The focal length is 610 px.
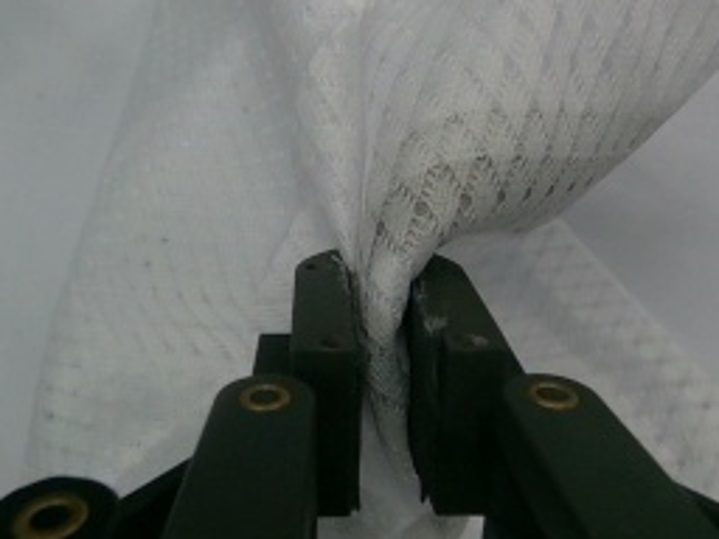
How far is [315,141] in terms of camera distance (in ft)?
0.433

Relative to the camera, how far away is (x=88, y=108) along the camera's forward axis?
0.221m

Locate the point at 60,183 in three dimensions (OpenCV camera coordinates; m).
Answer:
(-0.102, -0.029, 0.204)

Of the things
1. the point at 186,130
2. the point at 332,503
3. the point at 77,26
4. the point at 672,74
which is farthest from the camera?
the point at 77,26

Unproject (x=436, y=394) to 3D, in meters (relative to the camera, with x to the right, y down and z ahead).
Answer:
(0.010, 0.016, 0.080)

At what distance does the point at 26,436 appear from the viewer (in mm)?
162

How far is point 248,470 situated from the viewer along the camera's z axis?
0.200 ft

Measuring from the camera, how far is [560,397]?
0.074 metres

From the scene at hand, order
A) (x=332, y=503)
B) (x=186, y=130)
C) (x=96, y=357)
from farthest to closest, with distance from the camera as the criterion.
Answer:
(x=186, y=130), (x=96, y=357), (x=332, y=503)

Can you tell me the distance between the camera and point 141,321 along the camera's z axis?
17.4cm

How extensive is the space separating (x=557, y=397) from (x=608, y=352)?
0.089 metres

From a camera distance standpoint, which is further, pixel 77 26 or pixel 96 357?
pixel 77 26

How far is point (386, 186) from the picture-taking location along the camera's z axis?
0.109m

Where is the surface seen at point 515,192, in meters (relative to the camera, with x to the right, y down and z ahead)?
(0.030, -0.015, 0.119)

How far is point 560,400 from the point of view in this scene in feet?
0.242

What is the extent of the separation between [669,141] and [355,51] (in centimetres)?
10.0

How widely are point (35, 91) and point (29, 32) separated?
0.036 meters

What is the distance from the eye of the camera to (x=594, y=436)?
0.217ft

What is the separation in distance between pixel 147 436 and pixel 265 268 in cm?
5.6

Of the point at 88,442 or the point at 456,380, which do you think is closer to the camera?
the point at 456,380

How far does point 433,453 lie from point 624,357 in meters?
0.091

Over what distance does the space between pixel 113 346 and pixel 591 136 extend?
0.134m

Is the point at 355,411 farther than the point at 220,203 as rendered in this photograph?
No
